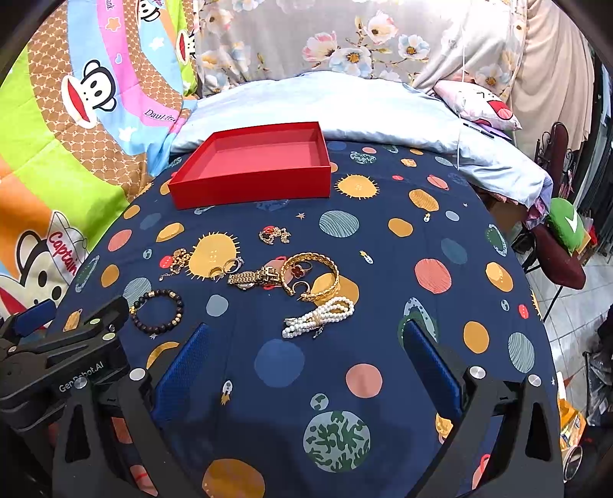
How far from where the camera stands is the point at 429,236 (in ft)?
0.91

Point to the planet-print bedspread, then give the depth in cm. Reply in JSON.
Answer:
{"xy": [383, 345], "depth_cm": 18.9}

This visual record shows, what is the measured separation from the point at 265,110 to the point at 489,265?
66.9 centimetres

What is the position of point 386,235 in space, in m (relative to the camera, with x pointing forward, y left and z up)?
(0.279, -0.096, 0.027)

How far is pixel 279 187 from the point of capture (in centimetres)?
31.4

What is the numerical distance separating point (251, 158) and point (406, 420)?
18.80 inches

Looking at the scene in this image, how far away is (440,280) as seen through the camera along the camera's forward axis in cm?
23.2

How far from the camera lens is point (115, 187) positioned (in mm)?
337

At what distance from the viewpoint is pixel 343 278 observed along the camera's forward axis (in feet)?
0.79

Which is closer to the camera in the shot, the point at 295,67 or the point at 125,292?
the point at 125,292

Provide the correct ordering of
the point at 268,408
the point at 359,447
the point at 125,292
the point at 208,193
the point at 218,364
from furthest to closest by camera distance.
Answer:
the point at 208,193 → the point at 125,292 → the point at 218,364 → the point at 268,408 → the point at 359,447

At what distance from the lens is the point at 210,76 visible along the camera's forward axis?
2.981 ft

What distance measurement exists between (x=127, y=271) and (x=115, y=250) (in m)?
0.07

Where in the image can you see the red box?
(249, 168)

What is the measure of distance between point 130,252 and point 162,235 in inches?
2.24

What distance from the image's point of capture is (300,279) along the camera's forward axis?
24.2 cm

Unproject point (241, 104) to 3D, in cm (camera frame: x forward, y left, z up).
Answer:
(69.3, 23.7, 54.7)

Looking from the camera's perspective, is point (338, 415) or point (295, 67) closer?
point (338, 415)

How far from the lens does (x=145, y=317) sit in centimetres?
20.6
